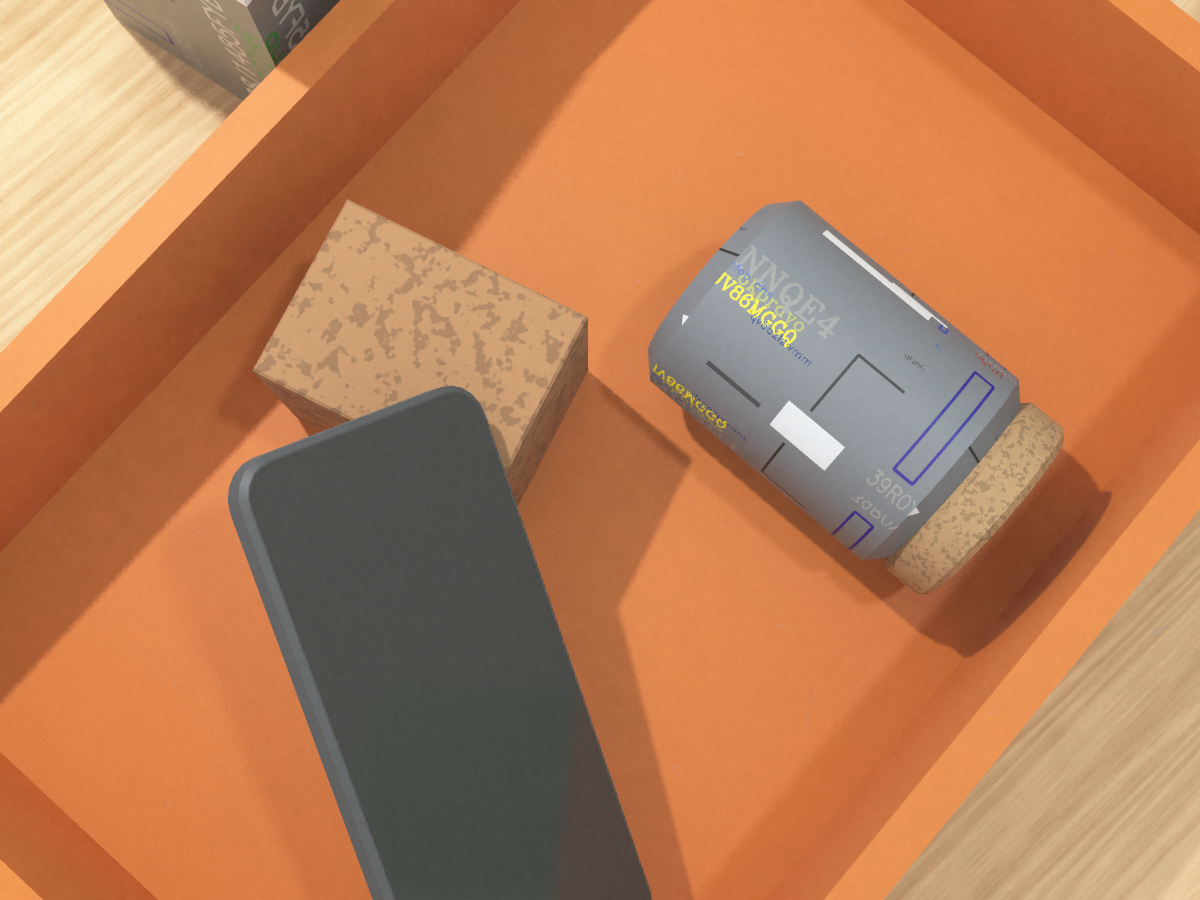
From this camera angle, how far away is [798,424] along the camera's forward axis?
0.418 metres

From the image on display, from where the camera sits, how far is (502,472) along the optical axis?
401mm

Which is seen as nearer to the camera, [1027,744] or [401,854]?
[401,854]

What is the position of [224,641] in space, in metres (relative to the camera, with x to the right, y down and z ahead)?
(-0.112, 0.057, 0.465)

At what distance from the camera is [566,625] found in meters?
0.467

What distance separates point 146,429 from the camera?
476 millimetres

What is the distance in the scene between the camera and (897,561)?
1.406ft

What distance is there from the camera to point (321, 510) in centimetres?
36.3

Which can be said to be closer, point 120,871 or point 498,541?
point 498,541

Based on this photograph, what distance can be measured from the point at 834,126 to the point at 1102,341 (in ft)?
0.350

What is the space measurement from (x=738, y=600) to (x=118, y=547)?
187 millimetres

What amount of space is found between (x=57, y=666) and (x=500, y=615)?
0.154 m

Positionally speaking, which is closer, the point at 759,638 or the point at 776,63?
the point at 759,638

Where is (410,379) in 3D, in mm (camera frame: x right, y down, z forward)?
(-50, -19, 412)

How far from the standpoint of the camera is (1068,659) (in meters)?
0.394

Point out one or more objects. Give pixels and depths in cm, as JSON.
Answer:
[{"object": "jar", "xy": [852, 396], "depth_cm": 41.2}]

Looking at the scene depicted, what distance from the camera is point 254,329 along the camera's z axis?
0.482 meters

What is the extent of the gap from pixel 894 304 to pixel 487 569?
131 millimetres
